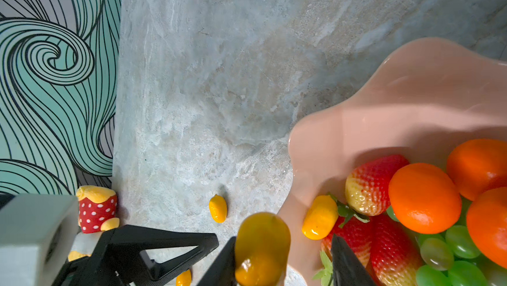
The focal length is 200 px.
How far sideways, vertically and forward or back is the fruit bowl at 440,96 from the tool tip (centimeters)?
11.1 right, then 5.0 up, then 7.4 forward
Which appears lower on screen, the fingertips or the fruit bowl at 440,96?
the fingertips
